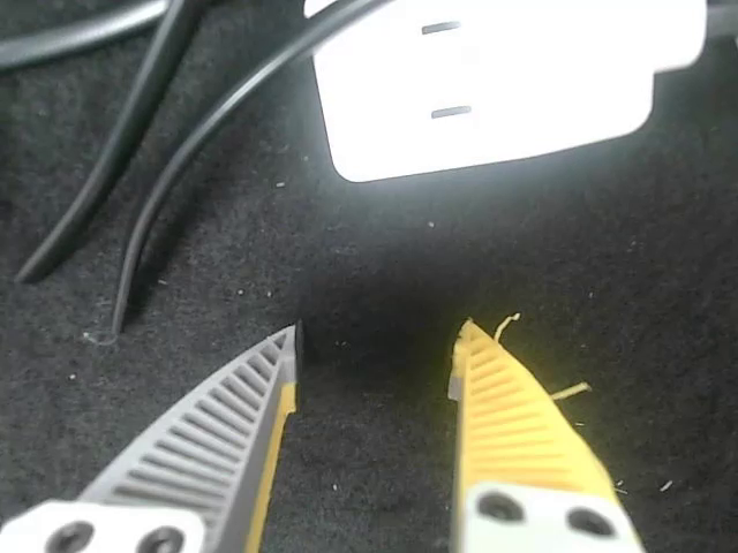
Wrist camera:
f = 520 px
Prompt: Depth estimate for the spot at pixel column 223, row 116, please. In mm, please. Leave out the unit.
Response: 80

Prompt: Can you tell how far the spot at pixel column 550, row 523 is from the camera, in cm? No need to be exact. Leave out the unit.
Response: 7

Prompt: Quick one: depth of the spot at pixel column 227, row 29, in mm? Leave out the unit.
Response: 96

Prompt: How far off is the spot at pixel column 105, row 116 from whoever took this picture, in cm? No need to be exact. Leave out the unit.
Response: 10

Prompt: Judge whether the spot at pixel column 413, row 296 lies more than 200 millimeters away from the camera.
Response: No.

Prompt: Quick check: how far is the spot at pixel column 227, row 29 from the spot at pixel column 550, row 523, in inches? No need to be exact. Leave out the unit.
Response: 4

